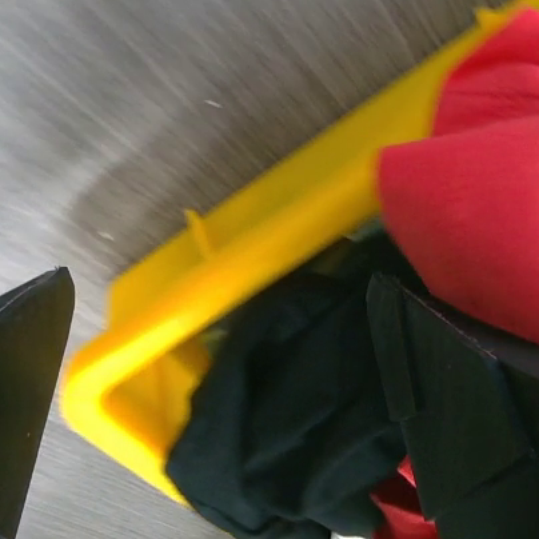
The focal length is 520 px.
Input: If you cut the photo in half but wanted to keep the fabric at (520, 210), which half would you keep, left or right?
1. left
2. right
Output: 2. right
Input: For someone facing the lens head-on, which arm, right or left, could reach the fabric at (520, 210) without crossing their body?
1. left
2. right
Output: 1. left
